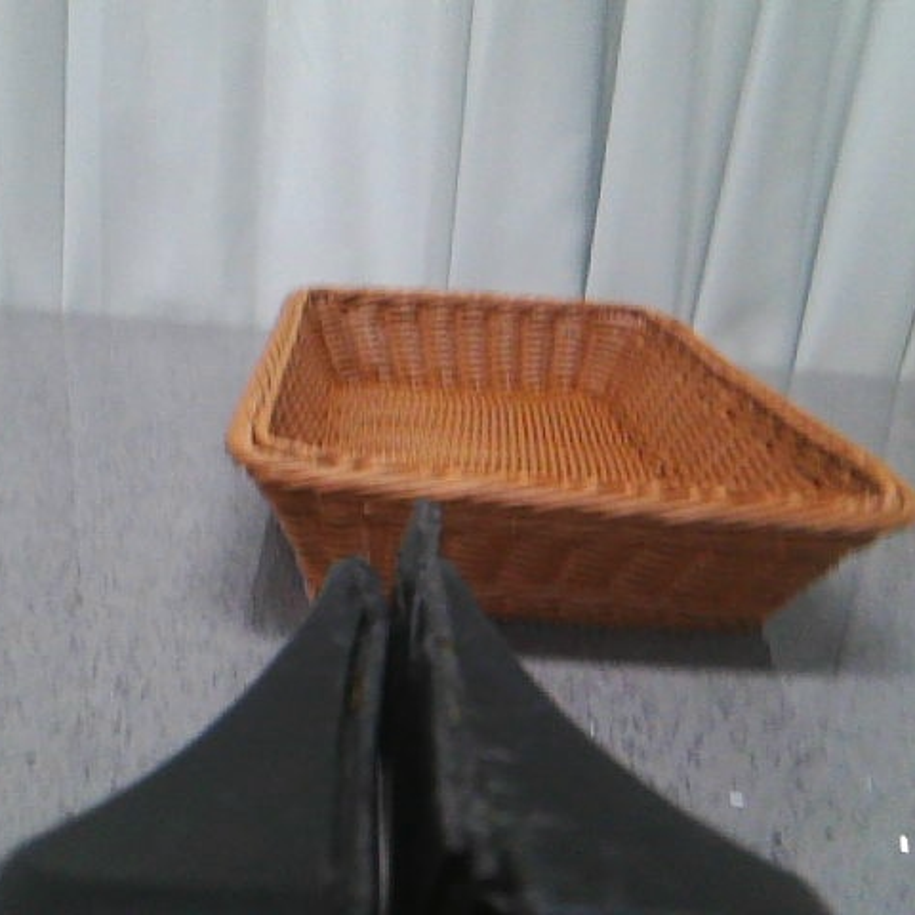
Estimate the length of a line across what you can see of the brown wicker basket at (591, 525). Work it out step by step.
Real size ~ 23.9 cm
Edge pixels: (227, 437), (909, 486)
Size in the image = sqrt((909 - 227)**2 + (486 - 437)**2) = 684 px
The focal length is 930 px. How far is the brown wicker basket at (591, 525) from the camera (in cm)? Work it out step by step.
Distance = focal length * real size / size in the image = 930 * 23.9 / 684 = 32.5 cm
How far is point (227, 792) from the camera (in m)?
0.07
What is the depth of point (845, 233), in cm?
78.0
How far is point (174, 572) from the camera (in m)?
0.37
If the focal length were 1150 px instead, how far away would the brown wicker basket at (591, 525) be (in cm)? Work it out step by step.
Distance = focal length * real size / size in the image = 1150 * 23.9 / 684 = 40.2 cm
